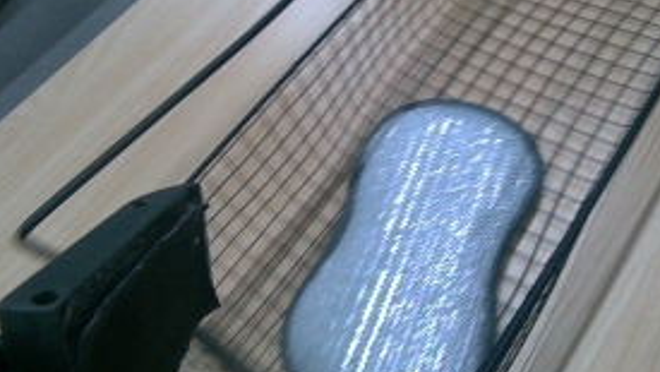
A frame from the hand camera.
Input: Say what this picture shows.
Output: A shiny silvery-grey, peanut-shaped item that looks like a scrubbing sponge sits in a black wire mesh basket, with a black gripper finger nearby.
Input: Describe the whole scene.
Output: A black wire mesh basket rests on a light wood-grain surface, holding a silvery, dark-edged item with a narrowed middle that resembles a sponge. A black gripper finger reaches in from the lower left, and a dark grey area shows in the top left corner.
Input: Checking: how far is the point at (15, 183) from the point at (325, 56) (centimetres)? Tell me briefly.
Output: Roughly 22.7 cm in a straight line.
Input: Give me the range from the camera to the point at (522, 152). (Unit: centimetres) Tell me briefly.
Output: About 25.6 cm.
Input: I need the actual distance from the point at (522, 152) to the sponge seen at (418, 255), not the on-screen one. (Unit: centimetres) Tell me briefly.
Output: My estimate is 7.6 cm.
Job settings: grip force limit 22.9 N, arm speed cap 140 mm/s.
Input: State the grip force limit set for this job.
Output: The grip force limit is 22.9 N.
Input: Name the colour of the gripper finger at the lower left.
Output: Black
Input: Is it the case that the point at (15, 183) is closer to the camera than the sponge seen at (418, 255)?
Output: no
